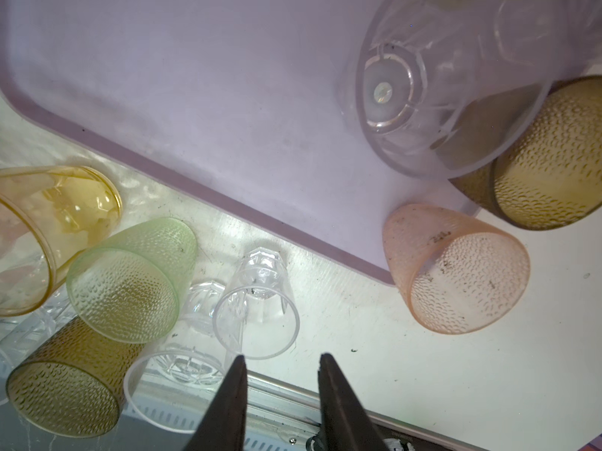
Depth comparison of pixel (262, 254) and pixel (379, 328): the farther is pixel (379, 328).
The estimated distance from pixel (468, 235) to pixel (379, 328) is 16.5 cm.
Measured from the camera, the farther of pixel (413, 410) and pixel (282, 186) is pixel (413, 410).
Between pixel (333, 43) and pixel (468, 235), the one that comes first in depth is pixel (468, 235).
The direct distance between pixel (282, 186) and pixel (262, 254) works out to 6.3 cm.
